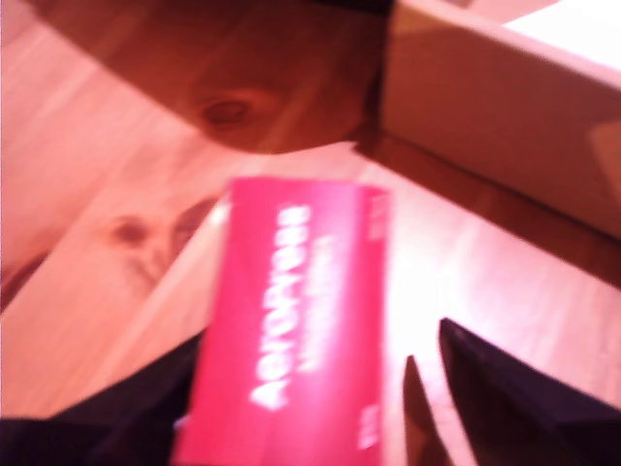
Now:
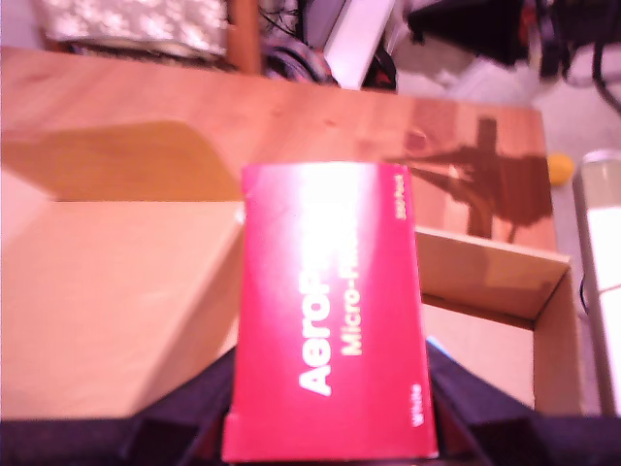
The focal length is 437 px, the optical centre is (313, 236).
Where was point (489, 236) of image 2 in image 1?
out of view
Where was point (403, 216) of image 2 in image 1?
moved
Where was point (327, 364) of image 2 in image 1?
moved
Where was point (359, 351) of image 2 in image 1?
moved
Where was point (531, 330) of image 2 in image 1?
out of view
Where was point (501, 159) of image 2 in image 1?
out of view
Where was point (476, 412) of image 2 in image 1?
on the gripper
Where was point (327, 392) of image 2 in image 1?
moved
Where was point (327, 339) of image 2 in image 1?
moved
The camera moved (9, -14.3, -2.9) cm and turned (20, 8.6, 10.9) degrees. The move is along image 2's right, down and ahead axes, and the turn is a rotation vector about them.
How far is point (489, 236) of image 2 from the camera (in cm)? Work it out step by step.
Match in image 1: out of view, so can't triangulate
Estimated depth ≈ 35.8 cm
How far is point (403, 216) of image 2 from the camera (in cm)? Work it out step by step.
Match in image 1: it moved, so can't triangulate
Estimated depth ≈ 9.0 cm
